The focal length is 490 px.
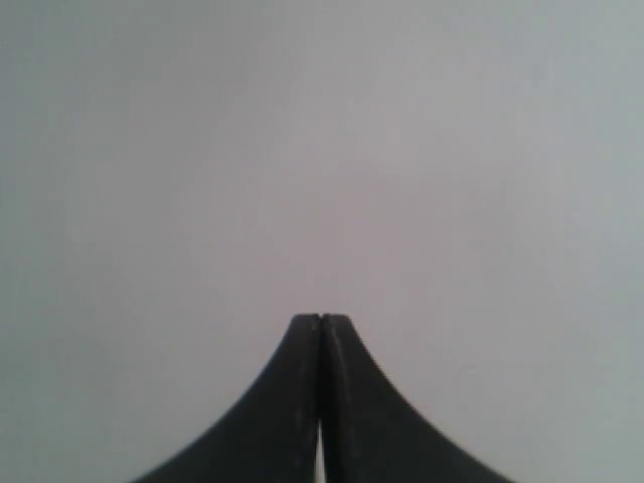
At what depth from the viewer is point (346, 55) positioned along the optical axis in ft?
2.033

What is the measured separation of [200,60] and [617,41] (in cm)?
50.7

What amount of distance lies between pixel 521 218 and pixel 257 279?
33.7cm

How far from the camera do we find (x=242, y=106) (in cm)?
62.8

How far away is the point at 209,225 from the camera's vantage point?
24.90 inches

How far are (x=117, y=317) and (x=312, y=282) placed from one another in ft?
0.840

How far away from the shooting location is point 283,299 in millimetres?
630

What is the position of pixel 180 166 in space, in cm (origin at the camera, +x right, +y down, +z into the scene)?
(-17.8, -6.7, 63.4)

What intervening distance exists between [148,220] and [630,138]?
601mm

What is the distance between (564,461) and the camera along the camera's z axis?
2.004 feet

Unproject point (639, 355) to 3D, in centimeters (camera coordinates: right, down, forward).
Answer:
(38.3, 16.4, 60.0)

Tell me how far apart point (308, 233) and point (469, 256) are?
0.662 ft

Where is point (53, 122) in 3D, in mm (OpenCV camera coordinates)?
(-339, -124, 638)

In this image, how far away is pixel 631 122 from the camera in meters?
0.599

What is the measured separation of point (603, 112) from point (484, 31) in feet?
0.565

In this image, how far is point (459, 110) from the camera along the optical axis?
615mm

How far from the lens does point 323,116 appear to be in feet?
2.044

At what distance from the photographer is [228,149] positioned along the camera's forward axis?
630 millimetres
